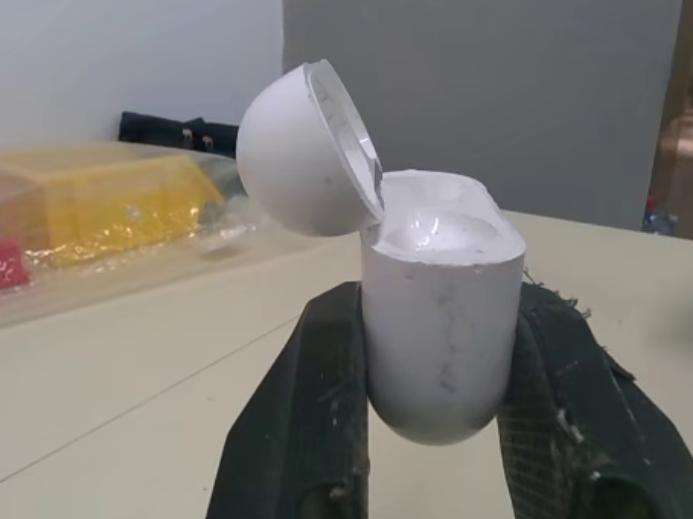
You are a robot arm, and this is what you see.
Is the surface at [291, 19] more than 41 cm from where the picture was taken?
yes
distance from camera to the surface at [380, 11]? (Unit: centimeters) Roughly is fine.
83 cm
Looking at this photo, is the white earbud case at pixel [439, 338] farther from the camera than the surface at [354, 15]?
no
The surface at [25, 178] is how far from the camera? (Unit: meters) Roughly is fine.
0.46 m
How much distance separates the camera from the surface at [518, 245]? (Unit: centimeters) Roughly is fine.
7 cm
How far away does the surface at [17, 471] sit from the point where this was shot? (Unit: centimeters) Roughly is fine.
26 cm
